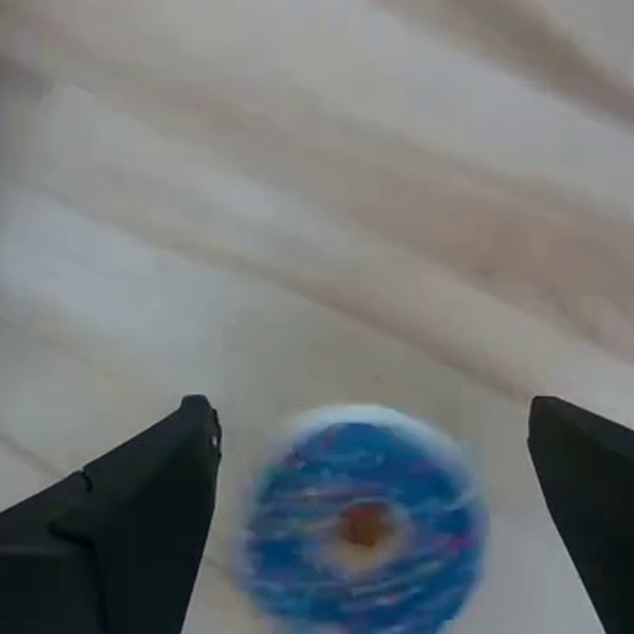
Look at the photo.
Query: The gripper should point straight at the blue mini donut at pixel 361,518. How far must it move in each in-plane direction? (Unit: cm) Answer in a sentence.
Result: To face the blue mini donut at pixel 361,518 head-on, the hand should translate 0.4 cm to the left and 1.4 cm down.
